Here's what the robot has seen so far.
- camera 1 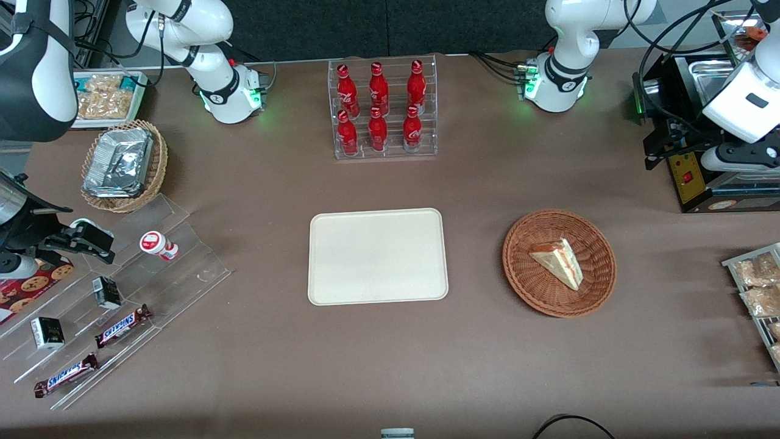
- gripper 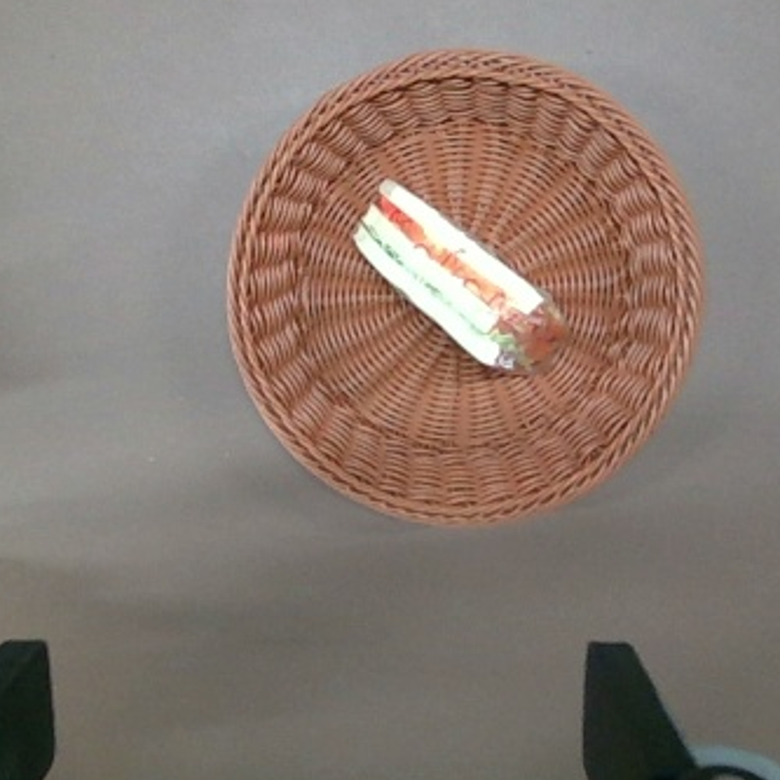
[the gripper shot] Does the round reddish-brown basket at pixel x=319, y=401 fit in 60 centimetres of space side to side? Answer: Yes
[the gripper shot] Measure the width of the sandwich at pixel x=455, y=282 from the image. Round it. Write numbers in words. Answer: Five centimetres
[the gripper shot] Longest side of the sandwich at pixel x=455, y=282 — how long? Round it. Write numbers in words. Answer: Fifteen centimetres
